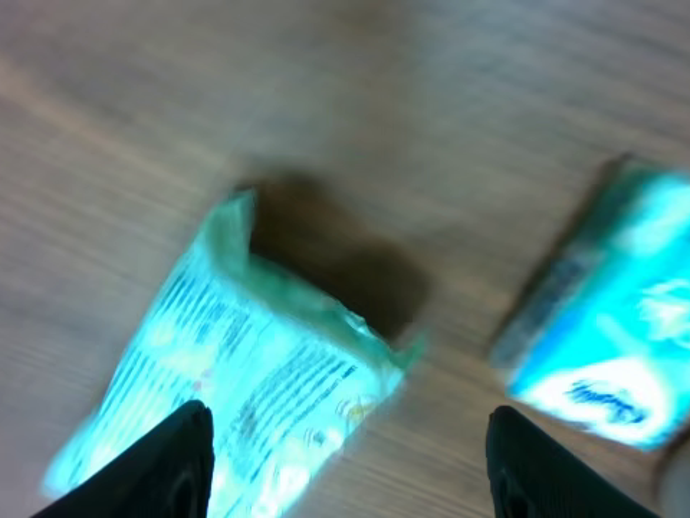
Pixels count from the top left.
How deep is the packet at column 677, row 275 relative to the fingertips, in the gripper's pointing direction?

About 3.8 cm

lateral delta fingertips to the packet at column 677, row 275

Right 8.3 cm

